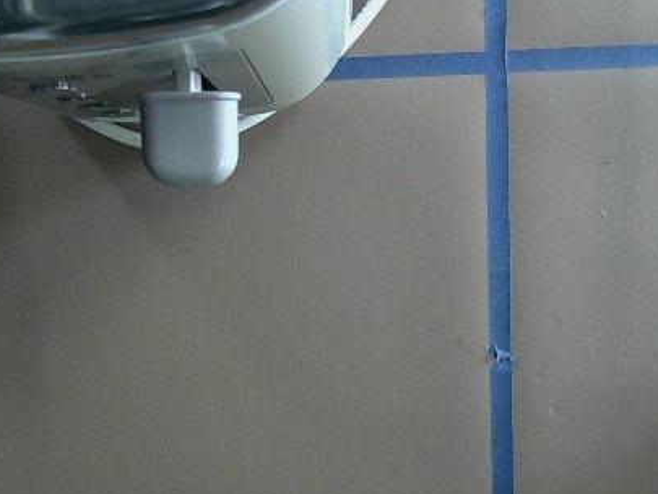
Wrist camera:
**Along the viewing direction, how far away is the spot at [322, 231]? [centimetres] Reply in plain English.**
The spot at [322, 231] sits 35.0 cm from the camera.

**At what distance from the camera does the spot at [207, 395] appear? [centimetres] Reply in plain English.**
From the viewpoint of this photo, the spot at [207, 395] is 35.4 cm away.

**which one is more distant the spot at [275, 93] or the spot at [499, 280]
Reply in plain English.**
Out of the spot at [275, 93] and the spot at [499, 280], the one further from the camera is the spot at [499, 280].

